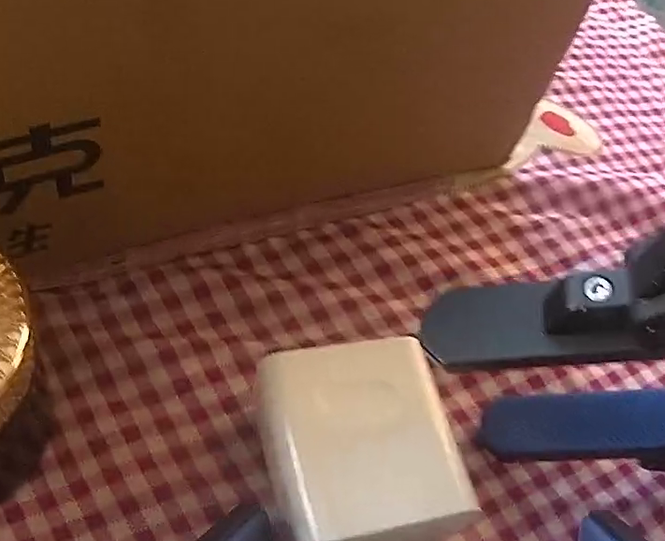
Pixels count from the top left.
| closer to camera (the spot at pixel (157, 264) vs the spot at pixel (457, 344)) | The spot at pixel (457, 344). |
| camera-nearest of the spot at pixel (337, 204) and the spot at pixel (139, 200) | The spot at pixel (139, 200). |
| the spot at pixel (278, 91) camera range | 176 mm. |
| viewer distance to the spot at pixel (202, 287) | 195 mm. |
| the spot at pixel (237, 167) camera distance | 193 mm. |
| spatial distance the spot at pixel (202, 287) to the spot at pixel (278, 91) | 58 mm. |
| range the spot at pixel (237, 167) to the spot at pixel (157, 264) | 35 mm. |
